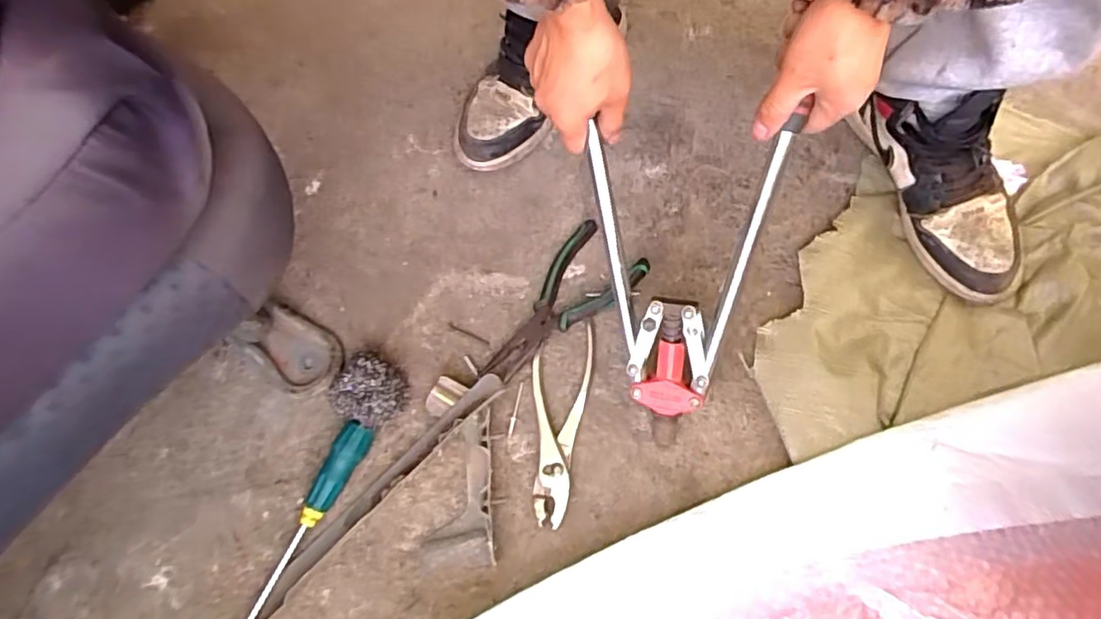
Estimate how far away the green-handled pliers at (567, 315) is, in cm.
61.5
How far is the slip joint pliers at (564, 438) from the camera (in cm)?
57.3
